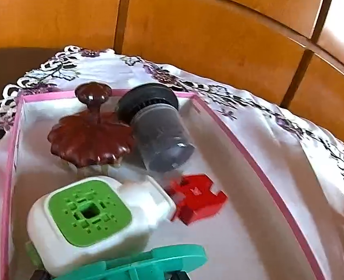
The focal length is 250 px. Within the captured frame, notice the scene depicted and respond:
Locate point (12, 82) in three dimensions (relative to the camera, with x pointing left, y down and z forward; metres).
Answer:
(0.205, -0.092, 0.286)

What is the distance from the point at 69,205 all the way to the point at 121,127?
89 millimetres

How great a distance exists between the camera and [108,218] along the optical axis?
108mm

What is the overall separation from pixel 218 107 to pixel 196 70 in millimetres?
183

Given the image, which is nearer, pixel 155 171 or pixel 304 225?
pixel 155 171

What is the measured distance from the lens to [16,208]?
0.440 feet

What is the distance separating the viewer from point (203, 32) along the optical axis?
1.507ft

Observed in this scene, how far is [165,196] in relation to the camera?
0.447 feet

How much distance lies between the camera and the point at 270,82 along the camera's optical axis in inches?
20.22

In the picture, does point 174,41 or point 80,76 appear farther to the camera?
point 174,41

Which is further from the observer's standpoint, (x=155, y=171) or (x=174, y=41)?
(x=174, y=41)

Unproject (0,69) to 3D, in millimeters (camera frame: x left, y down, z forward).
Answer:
(257, -132, 323)

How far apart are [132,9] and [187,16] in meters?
0.10

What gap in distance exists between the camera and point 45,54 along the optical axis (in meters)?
0.39

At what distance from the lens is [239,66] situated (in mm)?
496

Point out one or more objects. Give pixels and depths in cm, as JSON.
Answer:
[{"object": "white box", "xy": [89, 224], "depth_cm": 10.1}, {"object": "pink tray", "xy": [279, 206], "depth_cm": 17.6}, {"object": "brown lid", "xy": [91, 137], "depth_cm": 16.8}, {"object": "grey jar", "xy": [157, 129], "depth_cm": 18.8}]

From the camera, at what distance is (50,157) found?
0.594 feet

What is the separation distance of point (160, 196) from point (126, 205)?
23mm
